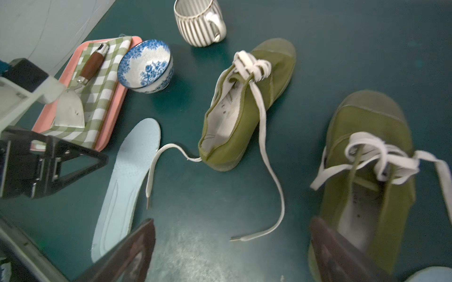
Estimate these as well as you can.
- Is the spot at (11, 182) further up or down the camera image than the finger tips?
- Up.
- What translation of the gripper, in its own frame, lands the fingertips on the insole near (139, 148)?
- Left: 18.6 centimetres, down: 7.3 centimetres and forward: 21.8 centimetres.
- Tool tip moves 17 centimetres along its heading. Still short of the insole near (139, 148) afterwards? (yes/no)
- Yes.
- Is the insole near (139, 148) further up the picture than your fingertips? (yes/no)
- Yes.
